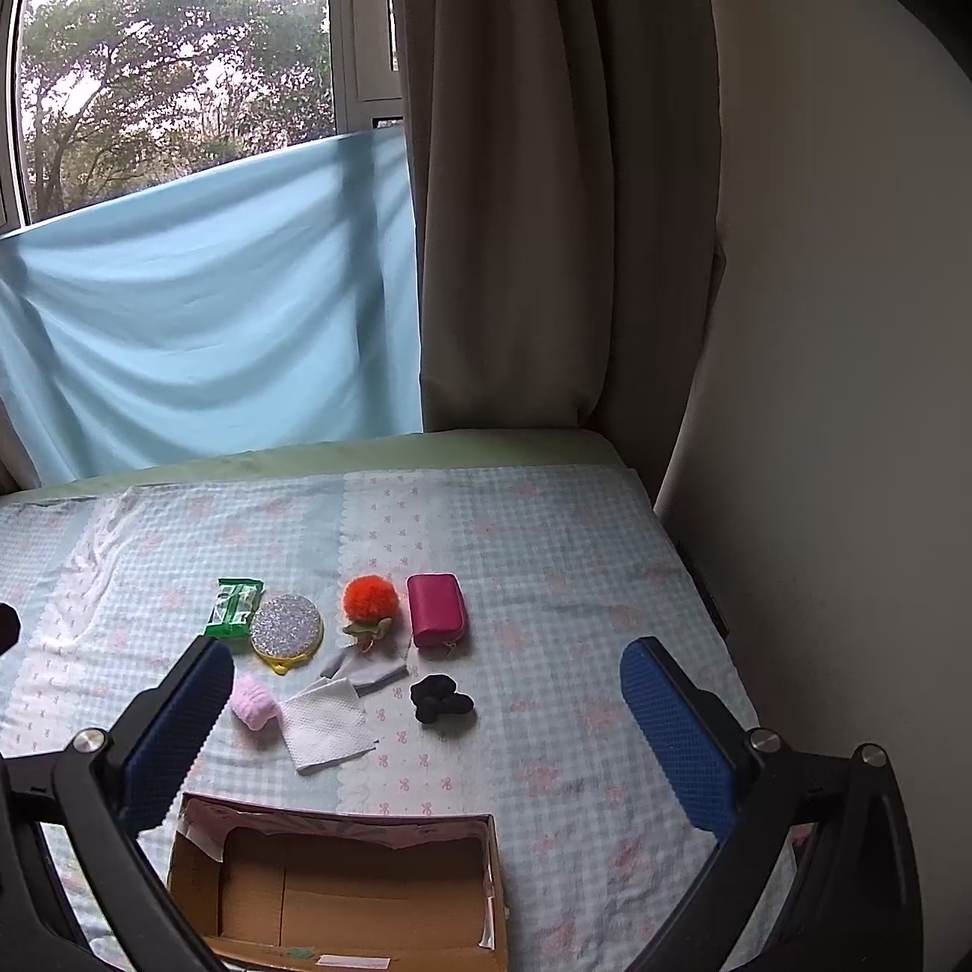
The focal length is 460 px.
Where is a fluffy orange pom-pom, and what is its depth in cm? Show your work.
Location: (371, 599)
Opposite edges: (342, 599), (398, 599)
Span in pixels = 398 − 342 = 56 px
Actual span ≈ 7.3 cm
Distance from the camera = focal length × actual span ÷ span in pixels = 460 × 7.3 ÷ 56 = 60.0 cm
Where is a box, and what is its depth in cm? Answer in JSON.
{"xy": [280, 889], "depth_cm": 34.6}
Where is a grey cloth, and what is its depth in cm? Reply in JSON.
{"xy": [379, 666], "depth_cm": 55.9}
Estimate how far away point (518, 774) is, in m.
0.446
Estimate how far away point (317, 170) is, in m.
0.743
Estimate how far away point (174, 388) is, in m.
0.996
